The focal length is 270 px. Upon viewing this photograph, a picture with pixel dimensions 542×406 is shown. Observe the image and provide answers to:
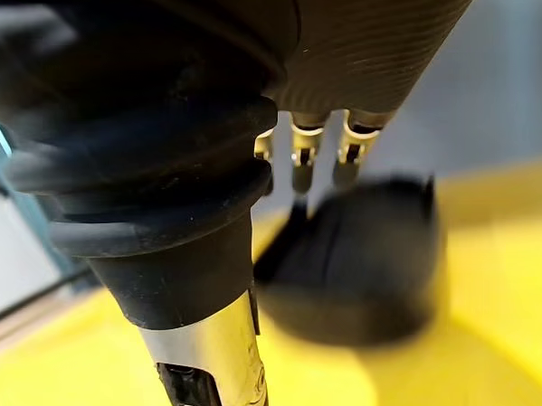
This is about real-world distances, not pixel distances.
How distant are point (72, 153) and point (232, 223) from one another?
1.33 inches

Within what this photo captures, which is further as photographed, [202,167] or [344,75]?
[344,75]

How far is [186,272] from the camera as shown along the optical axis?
63 mm

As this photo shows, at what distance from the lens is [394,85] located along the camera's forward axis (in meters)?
0.086

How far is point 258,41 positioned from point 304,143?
0.097m

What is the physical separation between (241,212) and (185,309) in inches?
1.11

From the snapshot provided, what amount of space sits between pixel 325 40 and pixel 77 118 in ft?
0.189

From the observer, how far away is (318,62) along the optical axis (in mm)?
78

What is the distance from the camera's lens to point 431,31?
0.216ft

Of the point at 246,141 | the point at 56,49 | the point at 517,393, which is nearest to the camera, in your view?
the point at 56,49

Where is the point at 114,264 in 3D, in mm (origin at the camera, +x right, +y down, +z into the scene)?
(-35, 14, 60)

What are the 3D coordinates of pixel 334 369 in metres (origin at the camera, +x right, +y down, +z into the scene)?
(0.042, 0.111, 0.176)

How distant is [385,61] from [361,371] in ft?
0.573

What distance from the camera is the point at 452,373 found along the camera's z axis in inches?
6.06

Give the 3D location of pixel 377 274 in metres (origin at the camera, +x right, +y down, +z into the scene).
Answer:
(0.084, 0.057, 0.213)

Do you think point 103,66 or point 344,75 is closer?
point 103,66

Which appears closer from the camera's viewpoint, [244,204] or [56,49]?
[56,49]

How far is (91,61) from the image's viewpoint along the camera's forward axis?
4.3 centimetres

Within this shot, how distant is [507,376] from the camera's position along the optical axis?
14.3 cm

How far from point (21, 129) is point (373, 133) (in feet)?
0.419

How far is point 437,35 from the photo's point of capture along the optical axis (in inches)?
2.68

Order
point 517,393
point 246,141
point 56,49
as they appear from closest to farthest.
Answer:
point 56,49 < point 246,141 < point 517,393

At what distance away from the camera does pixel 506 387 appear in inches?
5.42
